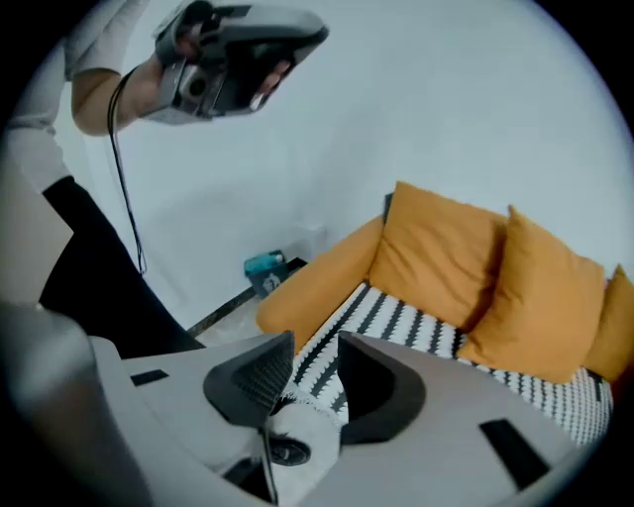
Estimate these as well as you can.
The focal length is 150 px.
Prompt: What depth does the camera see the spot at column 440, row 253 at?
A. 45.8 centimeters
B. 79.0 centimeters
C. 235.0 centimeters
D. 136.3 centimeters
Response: A

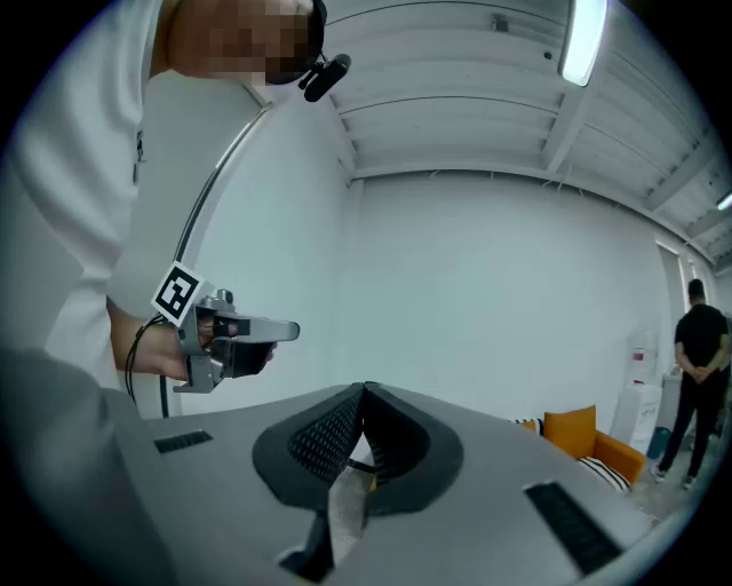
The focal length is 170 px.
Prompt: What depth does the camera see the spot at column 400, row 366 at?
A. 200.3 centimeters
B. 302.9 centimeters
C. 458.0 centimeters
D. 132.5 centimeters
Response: D

